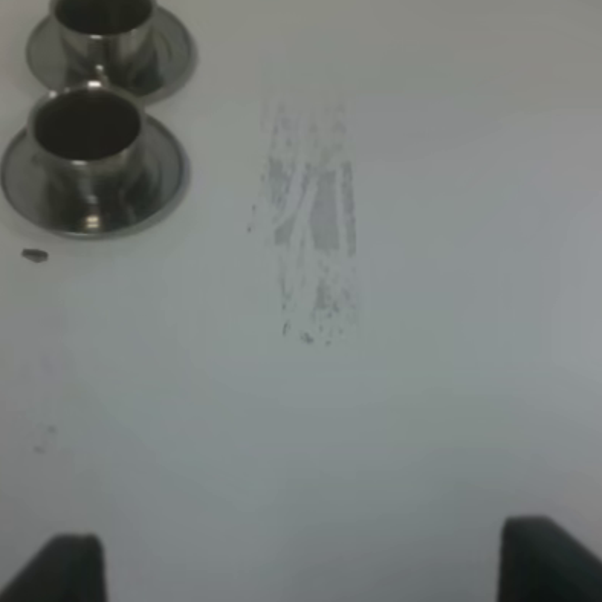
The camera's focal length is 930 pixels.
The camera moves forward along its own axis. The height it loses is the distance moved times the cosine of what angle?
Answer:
about 38°
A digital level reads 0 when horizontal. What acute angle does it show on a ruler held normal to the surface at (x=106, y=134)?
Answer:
about 43°
